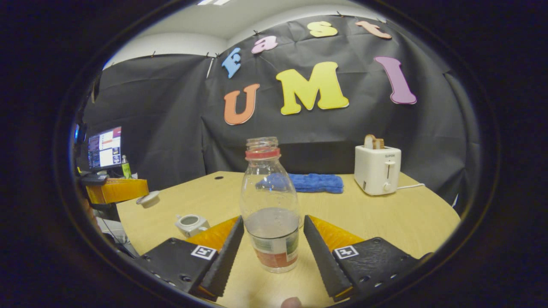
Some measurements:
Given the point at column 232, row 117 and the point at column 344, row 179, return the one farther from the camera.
The point at column 232, row 117.
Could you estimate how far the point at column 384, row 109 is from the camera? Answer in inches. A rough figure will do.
Approx. 16 inches.
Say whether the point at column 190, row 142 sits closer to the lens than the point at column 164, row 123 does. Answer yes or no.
No.
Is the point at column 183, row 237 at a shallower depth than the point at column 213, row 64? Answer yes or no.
Yes.
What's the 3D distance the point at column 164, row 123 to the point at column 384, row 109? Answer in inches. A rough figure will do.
Approx. 55 inches.
